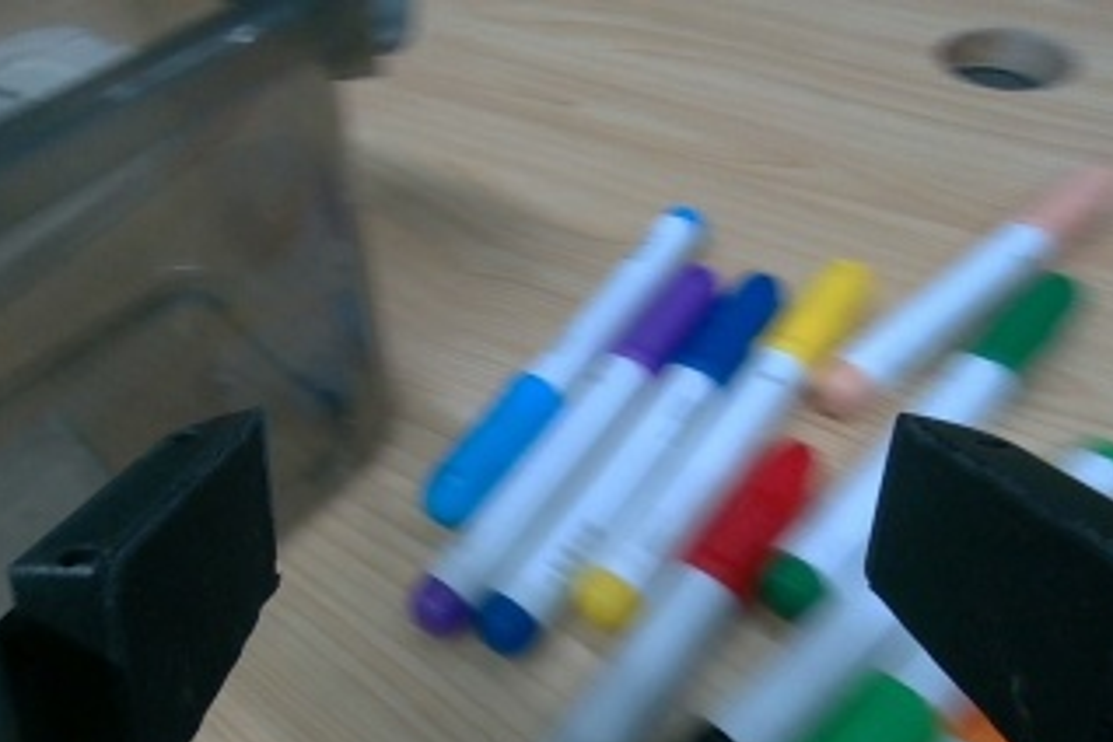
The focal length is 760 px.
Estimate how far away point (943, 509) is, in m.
0.078
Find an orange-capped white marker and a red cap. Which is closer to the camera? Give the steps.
Orange-capped white marker: at (953, 302), depth ≈ 21.2 cm
Red cap: at (761, 505), depth ≈ 17.9 cm
Comparison: 17.9 < 21.2
Closer: red cap
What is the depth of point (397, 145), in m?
0.315
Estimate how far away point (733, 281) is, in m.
0.245
